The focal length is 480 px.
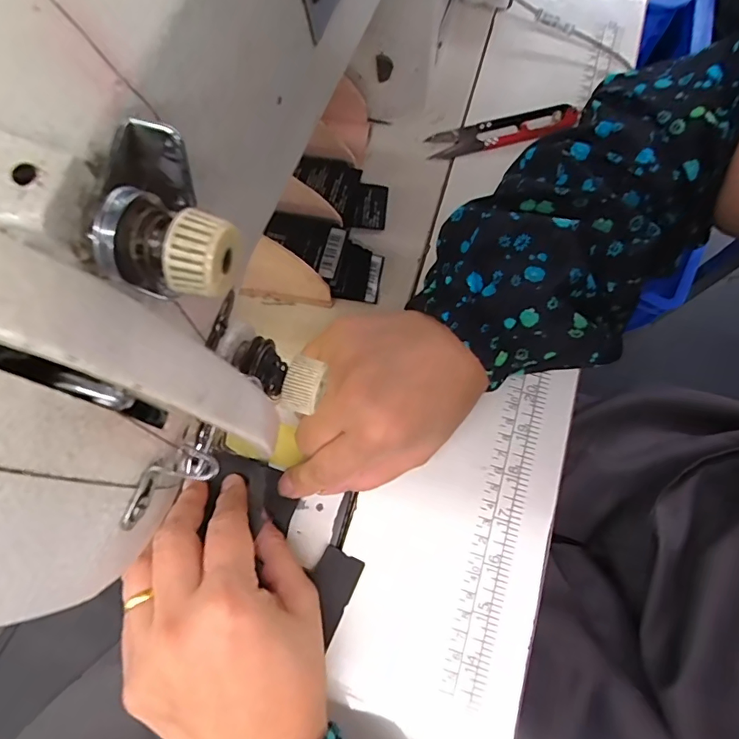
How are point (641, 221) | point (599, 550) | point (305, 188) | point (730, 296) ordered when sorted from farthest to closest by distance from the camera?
point (730, 296), point (599, 550), point (305, 188), point (641, 221)

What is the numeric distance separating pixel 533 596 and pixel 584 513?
20.3 cm

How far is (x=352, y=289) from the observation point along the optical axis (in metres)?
0.310

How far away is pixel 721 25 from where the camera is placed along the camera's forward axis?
0.487 meters

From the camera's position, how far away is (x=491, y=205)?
27.4 cm

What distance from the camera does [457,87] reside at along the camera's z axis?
362mm

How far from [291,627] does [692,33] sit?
0.660 m

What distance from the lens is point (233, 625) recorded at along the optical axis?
0.201 meters

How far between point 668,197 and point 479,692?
0.283 meters

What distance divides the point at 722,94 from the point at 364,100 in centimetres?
20.9

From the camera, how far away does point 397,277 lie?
31.9 centimetres

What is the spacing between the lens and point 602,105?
0.932 ft

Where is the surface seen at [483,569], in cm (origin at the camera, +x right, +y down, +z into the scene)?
(6.3, 11.1, 26.9)

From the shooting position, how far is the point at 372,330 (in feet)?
0.811

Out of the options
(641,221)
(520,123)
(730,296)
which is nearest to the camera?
(641,221)

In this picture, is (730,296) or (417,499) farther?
(730,296)

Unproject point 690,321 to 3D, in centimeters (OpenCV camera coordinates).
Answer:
(73.4, -10.9, 110.7)

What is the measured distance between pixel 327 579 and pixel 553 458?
0.488 feet

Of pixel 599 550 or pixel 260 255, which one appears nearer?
pixel 260 255

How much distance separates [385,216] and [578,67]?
191 millimetres

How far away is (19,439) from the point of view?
8.9cm

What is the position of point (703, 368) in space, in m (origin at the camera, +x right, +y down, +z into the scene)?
(0.811, -0.002, 1.174)

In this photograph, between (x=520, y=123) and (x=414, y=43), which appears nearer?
(x=414, y=43)
